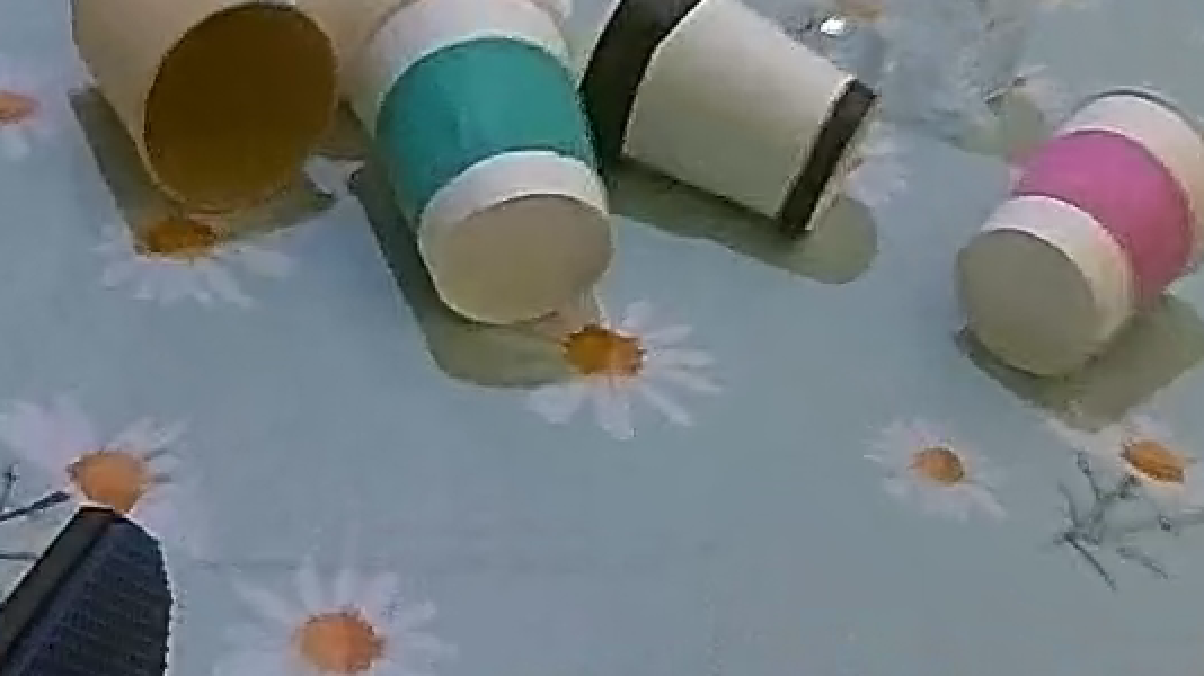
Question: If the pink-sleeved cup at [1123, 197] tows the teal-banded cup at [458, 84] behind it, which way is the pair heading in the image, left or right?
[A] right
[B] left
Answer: A

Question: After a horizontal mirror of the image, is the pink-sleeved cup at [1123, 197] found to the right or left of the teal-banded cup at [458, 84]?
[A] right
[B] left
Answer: B

